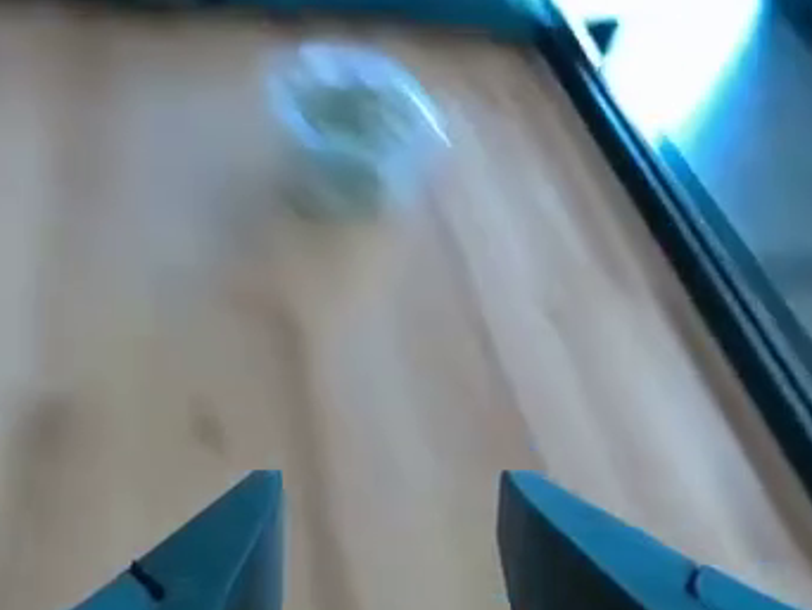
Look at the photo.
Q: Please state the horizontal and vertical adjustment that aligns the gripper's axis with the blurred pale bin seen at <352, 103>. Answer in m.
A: Move 0.002 m to the left and 0.049 m up.
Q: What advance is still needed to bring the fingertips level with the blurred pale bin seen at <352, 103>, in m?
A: Looks like 0.318 m.
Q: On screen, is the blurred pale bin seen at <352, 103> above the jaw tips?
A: Yes.
